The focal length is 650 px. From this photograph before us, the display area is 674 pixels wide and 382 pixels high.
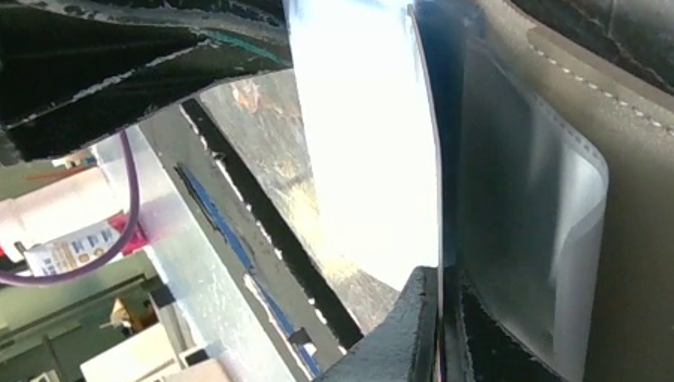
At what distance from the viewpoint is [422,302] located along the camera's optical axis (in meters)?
0.115

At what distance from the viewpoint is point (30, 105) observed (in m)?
0.154

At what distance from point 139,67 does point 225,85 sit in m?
0.144

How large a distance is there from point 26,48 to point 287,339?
0.842ft

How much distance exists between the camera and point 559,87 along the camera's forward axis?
10.8 centimetres

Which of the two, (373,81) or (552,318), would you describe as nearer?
(552,318)

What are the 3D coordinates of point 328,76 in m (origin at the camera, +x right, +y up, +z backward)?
(-0.001, 0.029, -0.169)

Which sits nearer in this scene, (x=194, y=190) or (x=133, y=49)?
(x=133, y=49)

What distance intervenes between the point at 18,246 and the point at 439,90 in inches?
38.05

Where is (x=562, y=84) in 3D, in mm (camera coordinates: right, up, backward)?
(39, 19, -108)

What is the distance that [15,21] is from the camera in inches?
5.58

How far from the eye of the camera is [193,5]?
0.148 metres

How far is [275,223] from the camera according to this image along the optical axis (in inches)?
13.17

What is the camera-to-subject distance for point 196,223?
0.496 metres

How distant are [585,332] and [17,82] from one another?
0.131 meters

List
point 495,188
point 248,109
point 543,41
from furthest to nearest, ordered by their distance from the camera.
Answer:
point 248,109, point 495,188, point 543,41

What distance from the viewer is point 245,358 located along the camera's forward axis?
1.863ft

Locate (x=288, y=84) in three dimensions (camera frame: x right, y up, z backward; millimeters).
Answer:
(-16, 38, -234)

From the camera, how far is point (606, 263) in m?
0.114

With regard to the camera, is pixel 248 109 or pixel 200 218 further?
pixel 200 218

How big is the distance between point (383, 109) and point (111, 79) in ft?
0.206

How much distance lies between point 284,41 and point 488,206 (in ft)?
0.237

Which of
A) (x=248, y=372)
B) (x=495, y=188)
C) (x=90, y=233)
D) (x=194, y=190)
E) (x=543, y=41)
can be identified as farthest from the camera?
(x=90, y=233)
